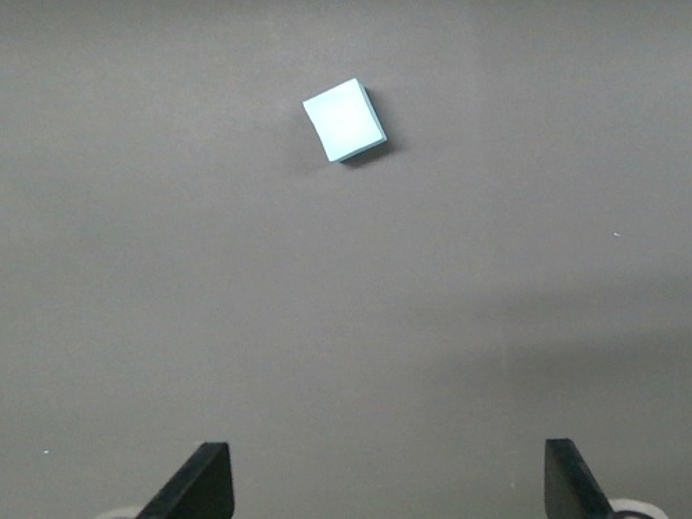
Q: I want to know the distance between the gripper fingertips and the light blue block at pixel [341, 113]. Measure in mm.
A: roughly 424 millimetres
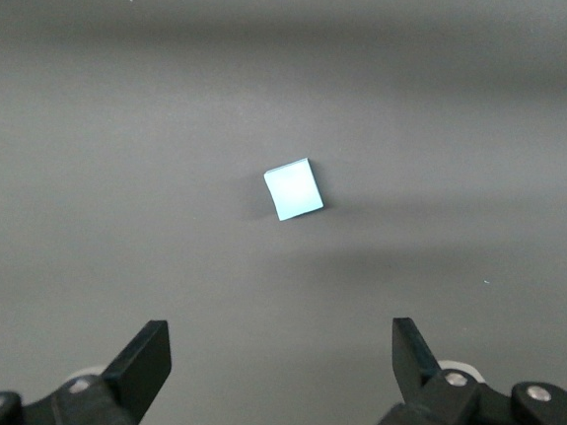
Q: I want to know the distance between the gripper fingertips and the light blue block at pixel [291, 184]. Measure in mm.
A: roughly 322 millimetres
